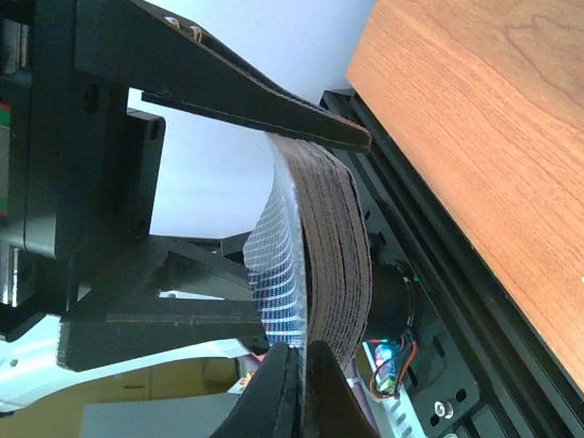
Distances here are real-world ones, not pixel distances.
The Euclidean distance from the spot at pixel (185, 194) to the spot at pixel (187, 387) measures 105in.
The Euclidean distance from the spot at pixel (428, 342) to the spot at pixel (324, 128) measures 9in.
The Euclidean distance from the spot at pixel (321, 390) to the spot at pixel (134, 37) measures 3in.
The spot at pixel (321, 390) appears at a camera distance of 3in.
